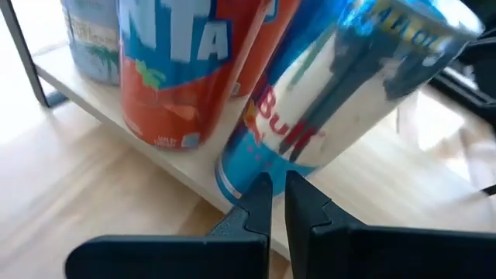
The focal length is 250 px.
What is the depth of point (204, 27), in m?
0.097
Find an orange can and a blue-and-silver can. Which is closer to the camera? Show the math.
Orange can: at (274, 29), depth ≈ 16.5 cm
Blue-and-silver can: at (364, 49), depth ≈ 7.4 cm
Comparison: 7.4 < 16.5
Closer to the camera: blue-and-silver can
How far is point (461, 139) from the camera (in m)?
0.435
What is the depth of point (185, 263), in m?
0.035
